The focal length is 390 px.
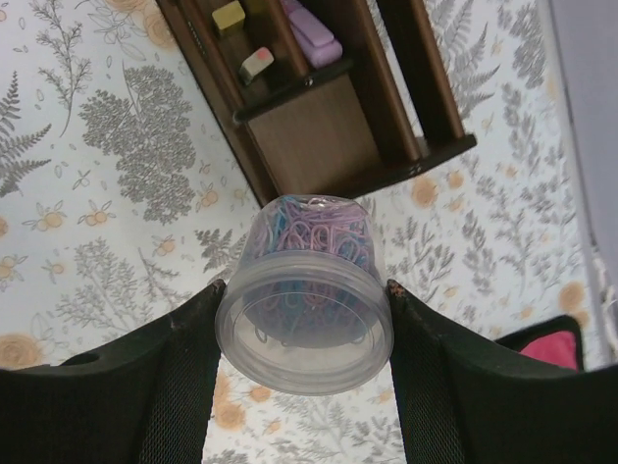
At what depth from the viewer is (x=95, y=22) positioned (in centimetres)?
30.2

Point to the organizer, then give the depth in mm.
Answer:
(319, 144), 275 mm

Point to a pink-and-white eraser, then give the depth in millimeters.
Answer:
(256, 64), 270 millimeters

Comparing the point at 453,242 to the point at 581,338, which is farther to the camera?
the point at 581,338

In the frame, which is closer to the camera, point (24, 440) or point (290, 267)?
point (24, 440)

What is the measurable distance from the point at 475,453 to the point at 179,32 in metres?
0.338

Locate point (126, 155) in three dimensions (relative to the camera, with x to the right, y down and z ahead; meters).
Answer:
(-0.155, -0.065, 0.327)

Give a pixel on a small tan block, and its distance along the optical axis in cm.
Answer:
(229, 15), 27.8 cm

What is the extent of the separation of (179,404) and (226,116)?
0.893 feet

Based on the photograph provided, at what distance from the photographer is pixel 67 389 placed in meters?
0.051

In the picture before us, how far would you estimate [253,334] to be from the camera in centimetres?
13.2

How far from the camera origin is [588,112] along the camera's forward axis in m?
0.431

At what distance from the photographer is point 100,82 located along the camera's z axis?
0.311 metres

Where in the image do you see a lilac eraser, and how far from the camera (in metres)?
(311, 36), 0.247 metres

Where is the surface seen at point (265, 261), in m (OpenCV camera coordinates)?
(-0.014, 0.010, 0.128)

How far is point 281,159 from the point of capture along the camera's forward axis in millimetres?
271

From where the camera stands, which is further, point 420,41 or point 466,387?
point 420,41

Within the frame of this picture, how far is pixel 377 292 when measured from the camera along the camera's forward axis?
0.129 meters

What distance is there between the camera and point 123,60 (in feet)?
1.024

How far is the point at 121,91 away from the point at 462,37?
0.321 m

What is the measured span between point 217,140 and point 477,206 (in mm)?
282
